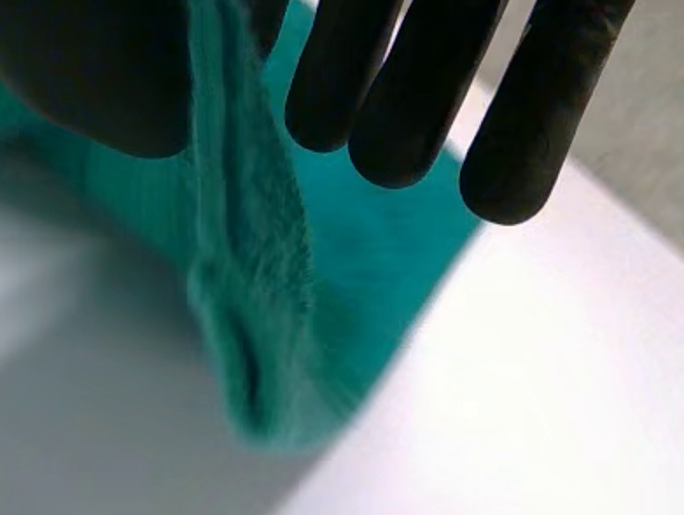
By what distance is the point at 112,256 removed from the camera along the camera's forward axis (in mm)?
214

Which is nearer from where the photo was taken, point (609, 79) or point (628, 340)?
point (628, 340)

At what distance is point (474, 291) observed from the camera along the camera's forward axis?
1.122 feet

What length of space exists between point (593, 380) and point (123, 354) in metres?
0.247

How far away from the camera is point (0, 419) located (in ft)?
0.526

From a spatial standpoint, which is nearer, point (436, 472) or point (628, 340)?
point (436, 472)

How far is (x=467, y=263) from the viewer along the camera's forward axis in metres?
0.358

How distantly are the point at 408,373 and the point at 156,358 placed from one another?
10.4 centimetres

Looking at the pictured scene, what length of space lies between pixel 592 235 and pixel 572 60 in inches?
16.31

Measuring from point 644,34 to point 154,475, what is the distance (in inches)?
20.87

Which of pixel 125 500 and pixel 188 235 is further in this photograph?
pixel 188 235

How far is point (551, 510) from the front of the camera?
0.868 feet

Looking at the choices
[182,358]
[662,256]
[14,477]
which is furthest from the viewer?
[662,256]

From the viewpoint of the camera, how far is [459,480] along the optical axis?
0.245 m

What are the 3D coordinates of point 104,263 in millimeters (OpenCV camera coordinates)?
(-74, 2, 211)

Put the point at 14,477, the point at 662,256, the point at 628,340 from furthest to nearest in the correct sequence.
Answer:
the point at 662,256 → the point at 628,340 → the point at 14,477

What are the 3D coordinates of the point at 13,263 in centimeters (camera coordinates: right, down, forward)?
(-9.4, 0.2, 19.0)

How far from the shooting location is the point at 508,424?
28.3 cm

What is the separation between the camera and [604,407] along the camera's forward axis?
34.1 centimetres

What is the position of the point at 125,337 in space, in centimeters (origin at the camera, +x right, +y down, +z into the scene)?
(-6.3, 2.3, 19.8)

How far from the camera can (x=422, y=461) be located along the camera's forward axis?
0.239m

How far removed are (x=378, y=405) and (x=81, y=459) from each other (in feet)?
0.356
